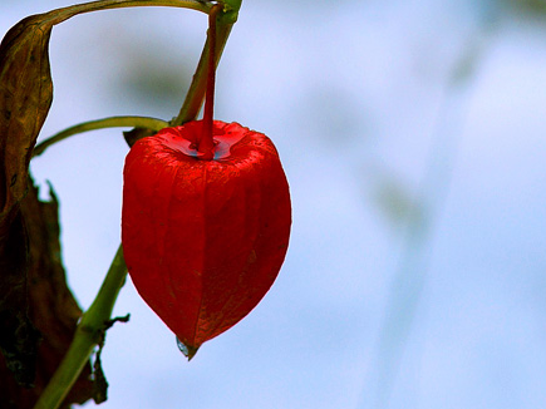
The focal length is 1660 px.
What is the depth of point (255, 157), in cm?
34.2
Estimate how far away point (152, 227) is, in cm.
33.8
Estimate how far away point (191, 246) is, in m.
0.335
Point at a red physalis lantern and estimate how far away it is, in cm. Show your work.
Pixel: (205, 221)
Endpoints: (190, 356), (217, 5)
Size in pixels = √((217 − 190)² + (356 − 5)²) = 352 px
Real size ≈ 7.2 cm
Depth = focal length × real size / size in pixels = 1660 × 7.2 / 352 = 34.0 cm
